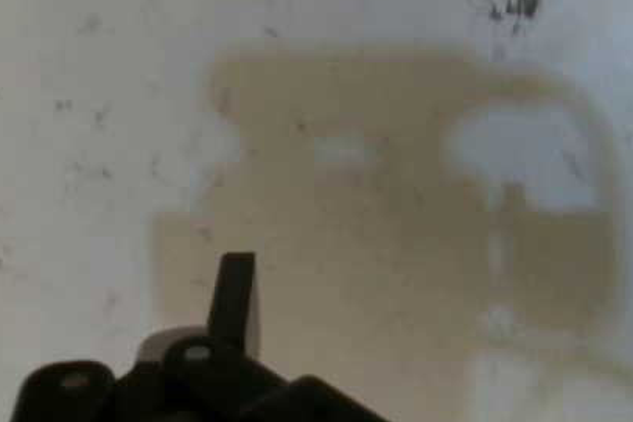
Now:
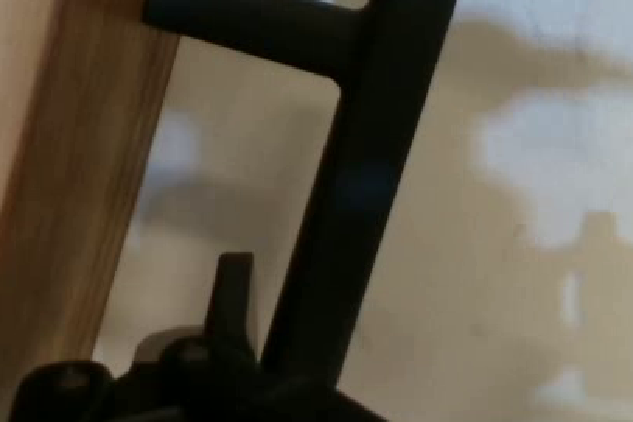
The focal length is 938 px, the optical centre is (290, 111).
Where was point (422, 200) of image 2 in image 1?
out of view
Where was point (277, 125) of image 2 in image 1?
out of view
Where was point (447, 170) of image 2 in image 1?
out of view
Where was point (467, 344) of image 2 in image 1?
out of view
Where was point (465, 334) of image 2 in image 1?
out of view
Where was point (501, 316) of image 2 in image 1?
out of view
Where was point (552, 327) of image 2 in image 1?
out of view
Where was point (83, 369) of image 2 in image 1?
on the gripper
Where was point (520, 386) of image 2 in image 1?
out of view
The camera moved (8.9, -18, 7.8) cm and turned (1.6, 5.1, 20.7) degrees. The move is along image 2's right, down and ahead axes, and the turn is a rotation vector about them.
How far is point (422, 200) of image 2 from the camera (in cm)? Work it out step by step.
Match in image 1: out of view, so can't triangulate
Estimated depth ≈ 24.2 cm
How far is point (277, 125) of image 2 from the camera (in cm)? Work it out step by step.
Match in image 1: out of view, so can't triangulate
Estimated depth ≈ 24.3 cm
